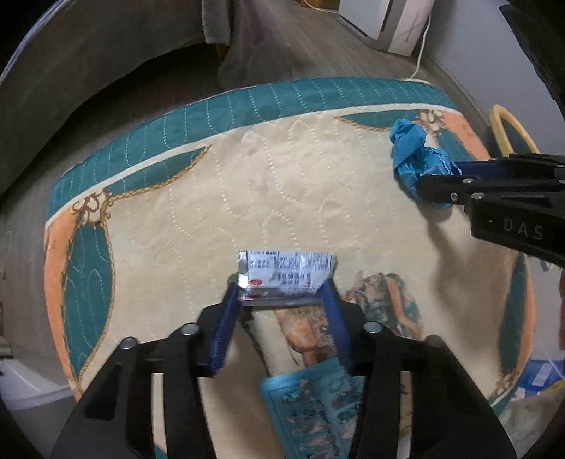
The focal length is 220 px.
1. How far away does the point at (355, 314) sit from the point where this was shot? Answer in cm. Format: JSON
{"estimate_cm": 8.6}
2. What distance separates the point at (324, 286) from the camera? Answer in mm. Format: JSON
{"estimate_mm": 115}
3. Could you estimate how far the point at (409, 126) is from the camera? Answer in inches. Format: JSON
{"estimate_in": 4.9}
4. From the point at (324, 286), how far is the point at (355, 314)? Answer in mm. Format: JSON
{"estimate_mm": 31}
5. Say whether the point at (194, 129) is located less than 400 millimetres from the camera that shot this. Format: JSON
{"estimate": true}
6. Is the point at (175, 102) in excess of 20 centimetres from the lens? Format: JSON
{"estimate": true}
